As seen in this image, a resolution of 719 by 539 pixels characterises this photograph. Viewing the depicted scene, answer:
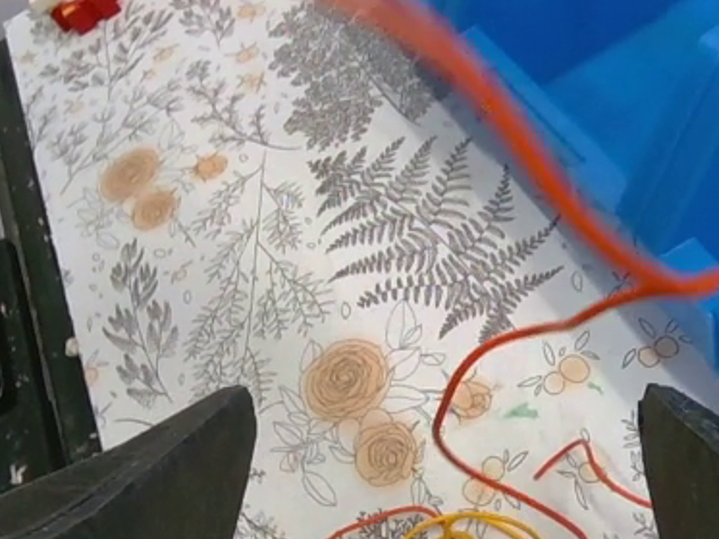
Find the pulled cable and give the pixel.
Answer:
[540,162]

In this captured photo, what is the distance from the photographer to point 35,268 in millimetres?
460

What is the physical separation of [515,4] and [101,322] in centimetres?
25.8

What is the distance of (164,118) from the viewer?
0.49 m

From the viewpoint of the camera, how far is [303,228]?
39.0cm

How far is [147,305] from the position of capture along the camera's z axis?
1.311ft

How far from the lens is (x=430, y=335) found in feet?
1.07

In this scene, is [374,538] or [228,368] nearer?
[374,538]

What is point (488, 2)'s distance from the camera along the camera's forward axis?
13.29 inches

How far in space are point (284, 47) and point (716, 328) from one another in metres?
0.34

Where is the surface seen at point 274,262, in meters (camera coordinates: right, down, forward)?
(-0.041, -0.003, 0.384)

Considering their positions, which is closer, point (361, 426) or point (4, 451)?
point (361, 426)

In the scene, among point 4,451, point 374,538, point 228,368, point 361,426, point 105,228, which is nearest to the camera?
point 374,538

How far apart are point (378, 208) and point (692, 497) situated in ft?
0.91

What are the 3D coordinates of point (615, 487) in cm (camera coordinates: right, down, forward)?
(9.2, 7.9, 25.9)

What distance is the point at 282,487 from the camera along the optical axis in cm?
31.1

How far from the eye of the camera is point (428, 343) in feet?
1.06

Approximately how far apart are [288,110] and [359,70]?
0.155 feet
